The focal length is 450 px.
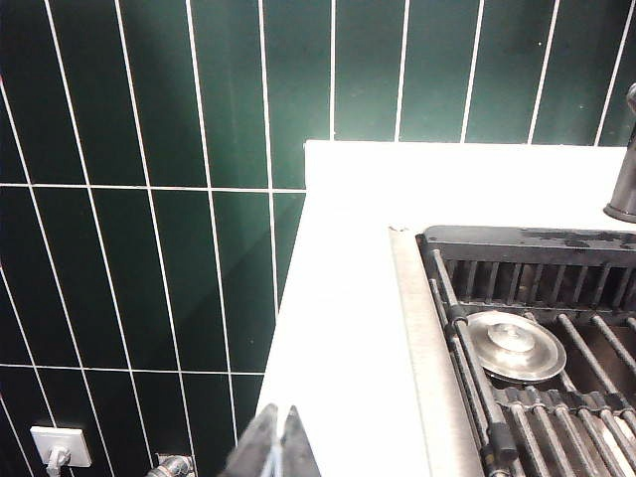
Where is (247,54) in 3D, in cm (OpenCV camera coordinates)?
(-8.7, -20.6, 50.3)

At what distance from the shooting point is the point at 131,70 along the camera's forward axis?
51.6 cm

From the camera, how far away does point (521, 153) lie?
1.742 ft

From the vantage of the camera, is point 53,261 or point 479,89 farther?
point 53,261

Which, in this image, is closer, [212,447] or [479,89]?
[479,89]

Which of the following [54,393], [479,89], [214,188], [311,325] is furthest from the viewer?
[54,393]

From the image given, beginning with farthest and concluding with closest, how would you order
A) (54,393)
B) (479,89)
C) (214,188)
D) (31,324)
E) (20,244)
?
1. (54,393)
2. (31,324)
3. (20,244)
4. (214,188)
5. (479,89)

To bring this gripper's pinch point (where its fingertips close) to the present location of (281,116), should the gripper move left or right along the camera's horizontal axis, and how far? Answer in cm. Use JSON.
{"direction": "left", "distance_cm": 4.4}

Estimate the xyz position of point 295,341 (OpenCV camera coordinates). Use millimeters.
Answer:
(-20, 66, 293)

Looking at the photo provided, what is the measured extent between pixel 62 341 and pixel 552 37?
0.773 meters

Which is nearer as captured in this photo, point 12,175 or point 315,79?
point 315,79

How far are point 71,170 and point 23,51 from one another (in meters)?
0.142

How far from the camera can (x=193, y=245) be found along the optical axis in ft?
2.002

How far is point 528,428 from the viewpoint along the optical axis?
31.5 centimetres

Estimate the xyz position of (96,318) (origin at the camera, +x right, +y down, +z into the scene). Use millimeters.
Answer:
(-339, 117, 670)

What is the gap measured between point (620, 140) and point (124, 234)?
628 mm

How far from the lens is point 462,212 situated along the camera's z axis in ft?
1.633

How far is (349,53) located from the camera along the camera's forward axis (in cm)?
49.9

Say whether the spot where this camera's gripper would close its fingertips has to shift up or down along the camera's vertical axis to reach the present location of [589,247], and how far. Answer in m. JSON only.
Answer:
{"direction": "up", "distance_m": 0.031}

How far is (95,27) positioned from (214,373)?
1.625 feet

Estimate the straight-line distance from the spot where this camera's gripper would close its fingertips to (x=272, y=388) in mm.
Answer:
170

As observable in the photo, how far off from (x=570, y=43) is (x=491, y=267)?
0.268 m

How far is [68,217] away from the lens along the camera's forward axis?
60.0cm

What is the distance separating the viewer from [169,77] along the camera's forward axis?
1.698 feet

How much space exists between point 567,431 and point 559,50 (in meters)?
0.390

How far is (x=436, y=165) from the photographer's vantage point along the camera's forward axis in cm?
54.1

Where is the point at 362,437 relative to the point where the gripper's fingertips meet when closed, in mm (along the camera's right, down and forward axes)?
(27, 61, 131)
